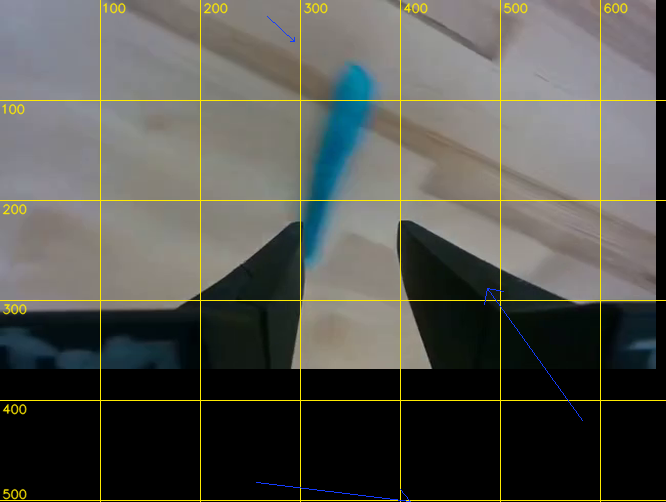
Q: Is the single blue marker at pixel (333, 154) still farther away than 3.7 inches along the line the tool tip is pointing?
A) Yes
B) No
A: B
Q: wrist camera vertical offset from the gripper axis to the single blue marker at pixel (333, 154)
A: 0.7 inches up
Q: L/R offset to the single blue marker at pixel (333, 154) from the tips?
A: 0.3 inches to the left
